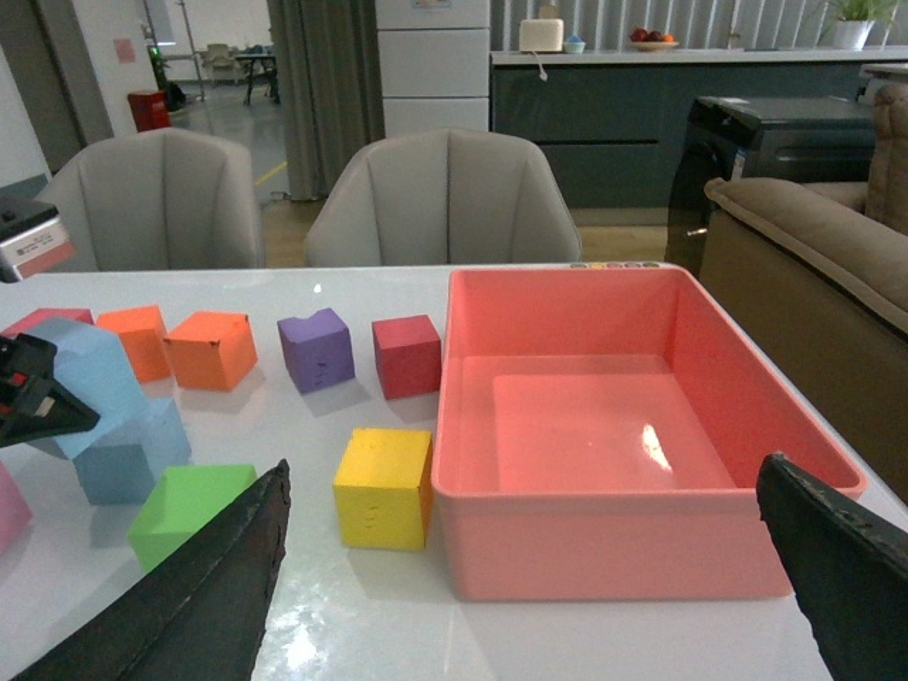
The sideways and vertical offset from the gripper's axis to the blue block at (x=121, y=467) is 263 millimetres left and 223 millimetres down.
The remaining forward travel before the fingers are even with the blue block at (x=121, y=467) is 246 millimetres.
